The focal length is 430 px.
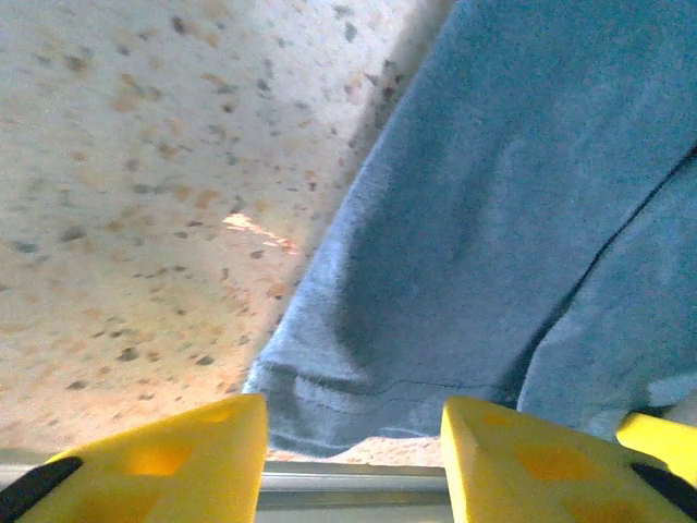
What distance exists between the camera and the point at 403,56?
7.7cm

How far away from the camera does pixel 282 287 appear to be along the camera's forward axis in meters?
0.096

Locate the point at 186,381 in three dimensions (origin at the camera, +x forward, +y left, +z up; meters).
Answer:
(0.102, 0.039, -0.029)

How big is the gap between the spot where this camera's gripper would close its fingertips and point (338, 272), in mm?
32

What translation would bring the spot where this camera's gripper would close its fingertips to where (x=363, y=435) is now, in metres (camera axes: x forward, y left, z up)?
(0.033, -0.003, -0.018)

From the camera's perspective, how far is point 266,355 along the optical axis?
0.104 metres

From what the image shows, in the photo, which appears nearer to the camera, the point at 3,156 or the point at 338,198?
the point at 3,156

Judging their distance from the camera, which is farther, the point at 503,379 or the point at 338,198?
the point at 503,379

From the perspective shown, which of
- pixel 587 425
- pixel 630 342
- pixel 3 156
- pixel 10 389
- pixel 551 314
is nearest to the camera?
pixel 3 156

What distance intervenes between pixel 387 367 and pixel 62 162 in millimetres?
88

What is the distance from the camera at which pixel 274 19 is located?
66 millimetres

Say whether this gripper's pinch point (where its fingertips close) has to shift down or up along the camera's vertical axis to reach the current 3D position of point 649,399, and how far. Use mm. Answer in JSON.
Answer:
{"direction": "down", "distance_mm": 30}

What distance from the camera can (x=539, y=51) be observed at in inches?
3.37

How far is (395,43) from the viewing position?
7.5 centimetres

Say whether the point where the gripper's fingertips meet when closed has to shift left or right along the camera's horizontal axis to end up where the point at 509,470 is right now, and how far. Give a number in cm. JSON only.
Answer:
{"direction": "right", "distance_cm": 2.2}

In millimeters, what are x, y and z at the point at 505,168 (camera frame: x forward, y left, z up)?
(99, -37, 22)

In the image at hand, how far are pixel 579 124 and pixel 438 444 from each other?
12.3 centimetres

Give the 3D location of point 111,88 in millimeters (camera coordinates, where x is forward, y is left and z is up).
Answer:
(64, 36, 26)

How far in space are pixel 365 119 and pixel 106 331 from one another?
0.222 ft

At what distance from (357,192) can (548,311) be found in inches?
3.25

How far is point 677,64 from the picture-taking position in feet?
0.330

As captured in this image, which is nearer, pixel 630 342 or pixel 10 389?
pixel 10 389

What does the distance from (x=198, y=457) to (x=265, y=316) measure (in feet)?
0.127

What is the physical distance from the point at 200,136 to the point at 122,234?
23mm

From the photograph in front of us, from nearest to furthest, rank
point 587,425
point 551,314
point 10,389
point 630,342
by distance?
point 10,389, point 551,314, point 630,342, point 587,425

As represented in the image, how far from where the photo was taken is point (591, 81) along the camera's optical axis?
9.5 cm

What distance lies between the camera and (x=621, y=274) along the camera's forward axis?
0.446 ft
